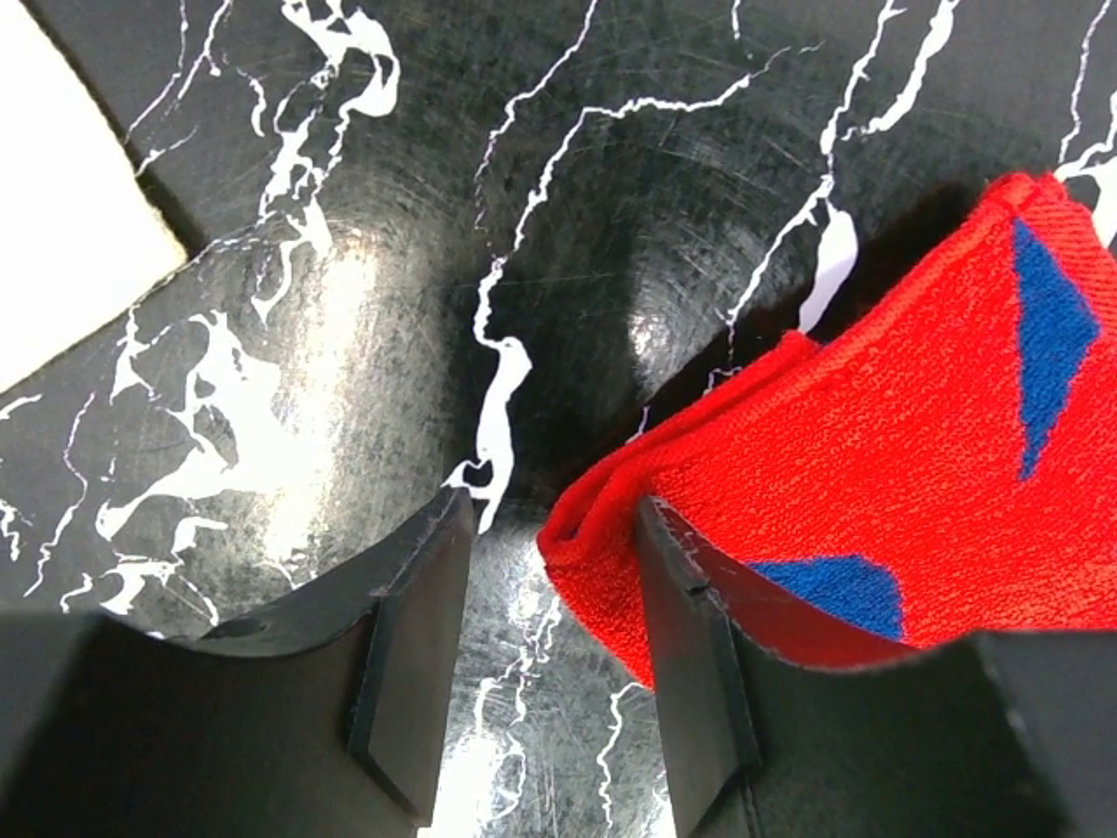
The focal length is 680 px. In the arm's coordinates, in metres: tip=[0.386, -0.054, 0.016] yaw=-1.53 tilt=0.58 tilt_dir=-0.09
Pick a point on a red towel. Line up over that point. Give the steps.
Red towel: pixel (913, 472)
Spot straight below the gripper: (552, 513)
Gap right in the picture ≈ 0.078 m
Gap up in the picture ≈ 0.011 m
Picture right, in the arm's axes = (cos(yaw), sin(yaw)) = (cos(-1.53), sin(-1.53)) = (0.041, -0.999)
Picture up, in the arm's axes = (-sin(yaw), cos(yaw)) = (0.999, 0.041)
Move = gap right × picture right + gap up × picture up = 0.078 × (0.041, -0.999) + 0.011 × (0.999, 0.041) = (0.014, -0.077) m
Goal = tip + move = (0.386, -0.054) + (0.014, -0.077) = (0.400, -0.131) m
Distance to move = √(0.014² + (-0.077)²) = 0.078 m
Lined up already (within 0.02 m)? 0.078 ≥ 0.02, so no
